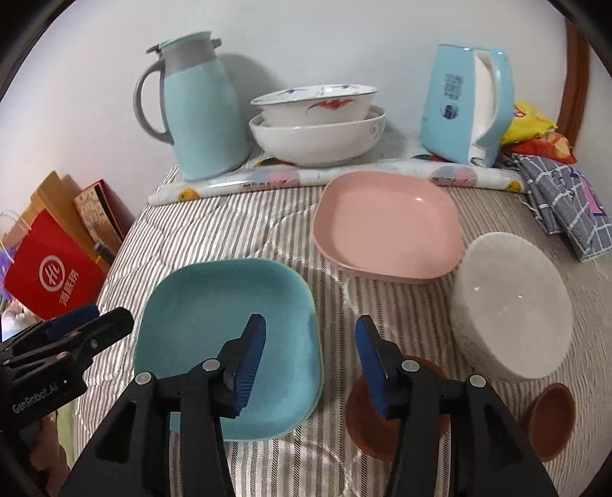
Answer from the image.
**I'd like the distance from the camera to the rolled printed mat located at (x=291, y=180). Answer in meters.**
It's roughly 0.28 meters from the lens.

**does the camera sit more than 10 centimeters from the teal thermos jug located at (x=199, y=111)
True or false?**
true

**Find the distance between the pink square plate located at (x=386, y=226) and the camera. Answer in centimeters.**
About 24 centimeters.

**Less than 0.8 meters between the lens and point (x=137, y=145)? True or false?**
true

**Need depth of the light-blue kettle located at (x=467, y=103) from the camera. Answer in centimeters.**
I'd estimate 22 centimeters.

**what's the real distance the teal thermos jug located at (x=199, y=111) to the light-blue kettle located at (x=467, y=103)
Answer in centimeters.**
My estimate is 37 centimeters.

